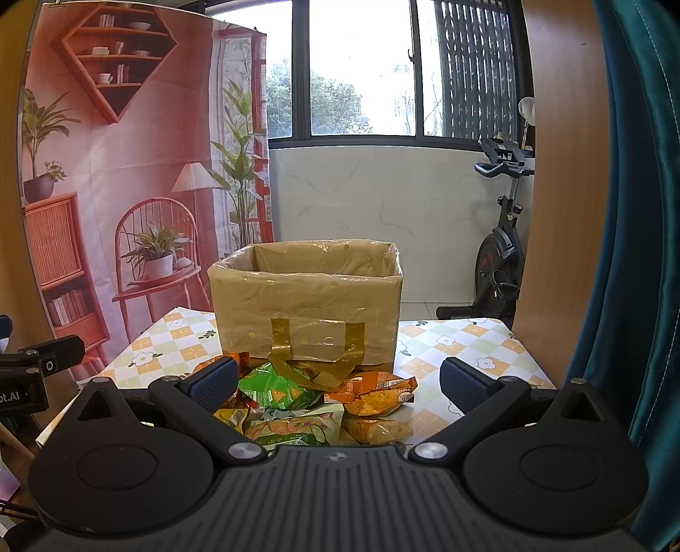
is the yellow packet @ (376, 429) further away than 200 millimeters from cam
Write 'not visible' for anything that's not in the picture.
Yes.
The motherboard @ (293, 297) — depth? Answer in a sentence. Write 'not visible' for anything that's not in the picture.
not visible
Along the viewing direction, how far away is the crinkled green foil bag @ (276, 389)? Answer in a sentence. Write 'not visible' for anything that's not in the picture.
From where the picture was taken, the crinkled green foil bag @ (276, 389) is about 400 millimeters away.
Point (516, 134) is how far from the camera? Answer in a sentence.
Point (516, 134) sits 1780 millimeters from the camera.
Point to an orange chip bag. Write 'not visible' for anything that's not in the picture.
(376, 393)
